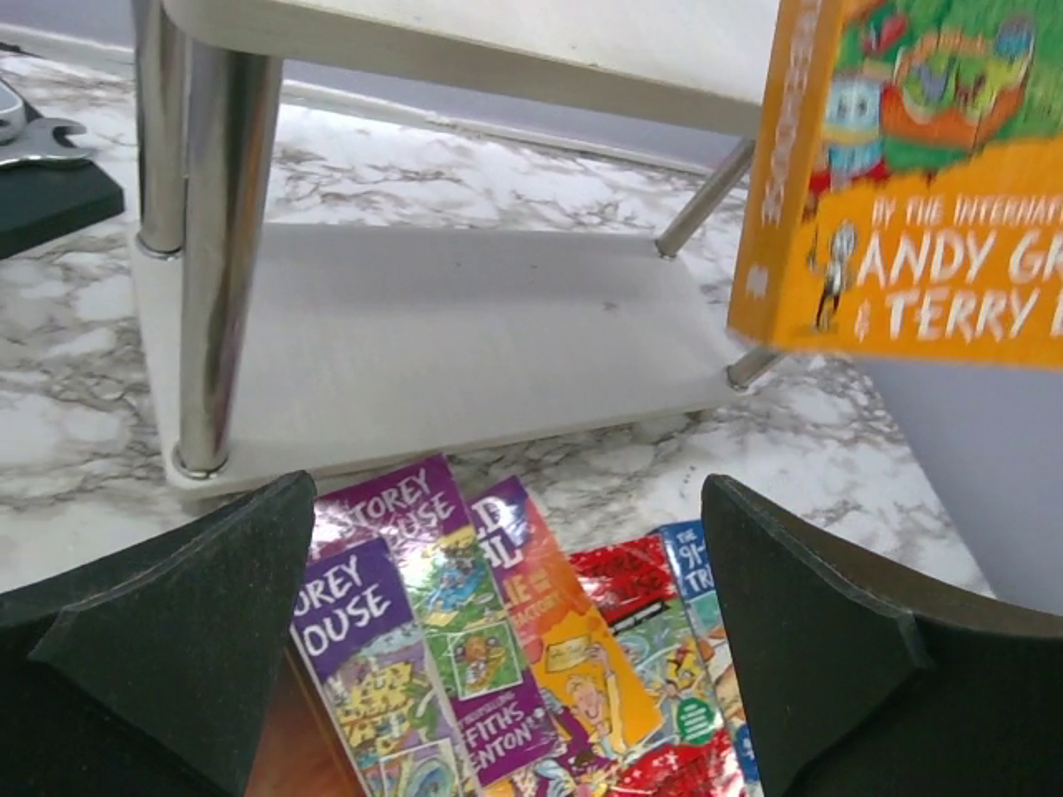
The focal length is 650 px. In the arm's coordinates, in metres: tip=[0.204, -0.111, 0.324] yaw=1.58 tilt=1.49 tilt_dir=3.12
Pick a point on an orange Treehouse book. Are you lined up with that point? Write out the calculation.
Orange Treehouse book: at (902, 236)
Going straight down, the gripper lands at: (316, 697)
Offset right in the image: about 0.060 m
Offset up in the image: about 0.040 m
Image right, in the arm's axes = (cos(yaw), sin(yaw)) = (cos(1.58), sin(1.58)) = (-0.009, 1.000)
Image up, in the arm's axes = (-sin(yaw), cos(yaw)) = (-1.000, -0.009)
Move = offset right * image right + offset up * image up = 0.060 * (-0.009, 1.000) + 0.040 * (-1.000, -0.009) = (-0.041, 0.060) m
Target = tip + move = (0.204, -0.111) + (-0.041, 0.060) = (0.163, -0.051) m
Length of the move = sqrt((-0.041)^2 + 0.060^2) = 0.073 m
Lined up (within 0.02 m)? 0.073 >= 0.02, so no
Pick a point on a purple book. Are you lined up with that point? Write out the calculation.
Purple book: at (416, 507)
Going straight down, the gripper lands at: (316, 697)
Offset right in the image: about 0.042 m
Offset up in the image: about 0.122 m
Image right, in the arm's axes = (cos(yaw), sin(yaw)) = (cos(1.58), sin(1.58)) = (-0.009, 1.000)
Image up, in the arm's axes = (-sin(yaw), cos(yaw)) = (-1.000, -0.009)
Move = offset right * image right + offset up * image up = 0.042 * (-0.009, 1.000) + 0.122 * (-1.000, -0.009) = (-0.122, 0.041) m
Target = tip + move = (0.204, -0.111) + (-0.122, 0.041) = (0.082, -0.070) m
Length of the move = sqrt((-0.122)^2 + 0.041^2) = 0.129 m
Lined up (within 0.02 m)? 0.129 >= 0.02, so no
